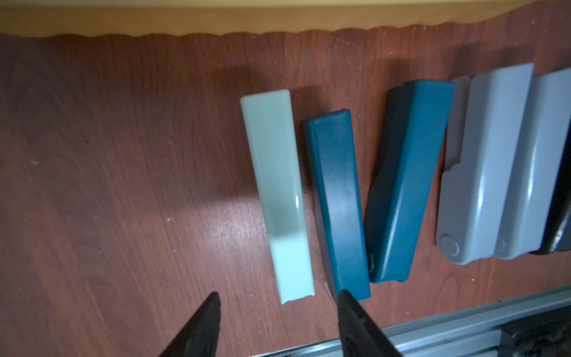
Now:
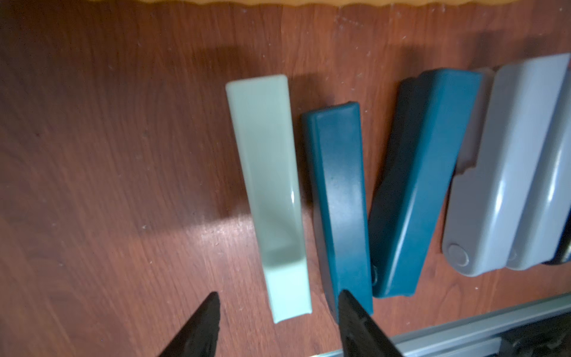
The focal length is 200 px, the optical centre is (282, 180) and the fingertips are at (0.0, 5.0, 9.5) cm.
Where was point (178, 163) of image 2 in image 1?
[199, 164]
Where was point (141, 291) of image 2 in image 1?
[165, 277]
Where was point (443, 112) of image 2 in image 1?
[424, 116]
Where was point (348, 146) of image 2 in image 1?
[342, 146]
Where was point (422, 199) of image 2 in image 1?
[409, 193]
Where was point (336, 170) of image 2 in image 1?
[332, 166]
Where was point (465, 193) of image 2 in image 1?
[453, 187]
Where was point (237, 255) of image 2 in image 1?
[248, 245]
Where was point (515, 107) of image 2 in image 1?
[488, 110]
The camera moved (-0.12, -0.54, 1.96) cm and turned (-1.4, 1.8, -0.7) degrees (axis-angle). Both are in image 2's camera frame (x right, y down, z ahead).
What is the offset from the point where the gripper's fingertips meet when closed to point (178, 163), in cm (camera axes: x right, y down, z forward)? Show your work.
Match in image 1: (199, 164)
Lens distortion: small, but non-square pixels can throw off triangulation
Depth ≈ 12.2 cm
Right of the camera = (x - centre x) × depth / focal length = (178 - 282) × 12.2 / 200 = -6.3 cm
Down from the camera = (y - centre y) × depth / focal length = (163 - 180) × 12.2 / 200 = -1.0 cm
From the fingertips = (right, down, depth) - fingertips = (-6.3, -1.0, 12.2) - (0.0, 5.0, 9.5) = (-6.3, -6.0, 2.7) cm
Between the fingers? no
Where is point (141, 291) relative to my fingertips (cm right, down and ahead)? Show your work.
Match in image 1: (165, 277)
Lens distortion: small
Corrected for the turn = (165, 277) rotated by (1.4, -1.8, 0.7) degrees = (157, 271)
Shift in y = 271 - 291 = -20 px
Pixels from centre = 271 - 180 = 91 px
Depth = (focal length × move down - pixels from centre × move ahead) / shift = (200 × (-0.54) - 91 × 1.96) / (-20) = (-108 - 178.36) / (-20) = -286.36 / (-20) = 14.3 cm
Right of the camera ≈ -10.1 cm
Down from the camera ≈ 7.4 cm
From the fingertips = (right, down, depth) - fingertips = (-10.1, 7.4, 14.3) - (0.0, 5.0, 9.5) = (-10.1, 2.4, 4.8) cm
Between the fingers? no
